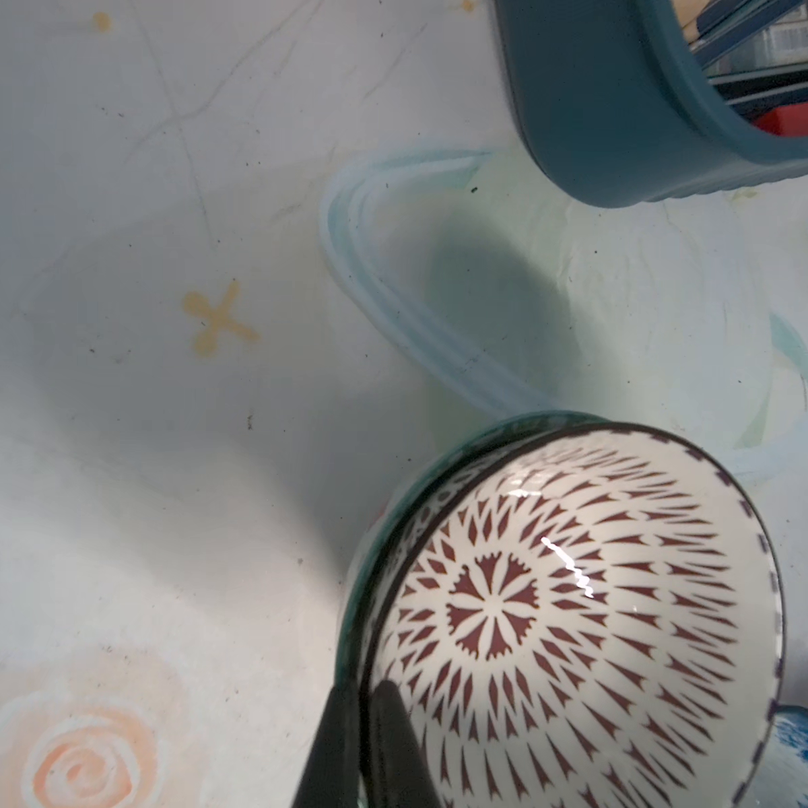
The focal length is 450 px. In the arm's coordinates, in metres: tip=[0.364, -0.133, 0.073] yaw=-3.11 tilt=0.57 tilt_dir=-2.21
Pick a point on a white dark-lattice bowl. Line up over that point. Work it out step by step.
White dark-lattice bowl: at (582, 632)
Spot straight below the gripper: (364, 687)
Error right in the image ≈ 0.087 m
Error up in the image ≈ -0.014 m, ignoring height (the point only appears above the landing spot because of the viewpoint)
Image right, in the arm's axes = (cos(yaw), sin(yaw)) = (cos(-3.11), sin(-3.11)) = (-1.000, -0.032)
Image up, in the arm's axes = (-sin(yaw), cos(yaw)) = (0.032, -1.000)
Move = error right · image right + error up · image up = 0.087 · (-1.000, -0.032) + (-0.014) · (0.032, -1.000) = (-0.087, 0.011) m
New position = tip + move = (0.364, -0.133) + (-0.087, 0.011) = (0.277, -0.122) m
Distance to move = √((-0.087)² + 0.011²) = 0.088 m
Lined up before the move (within 0.02 m)? 0.088 ≥ 0.02, so no
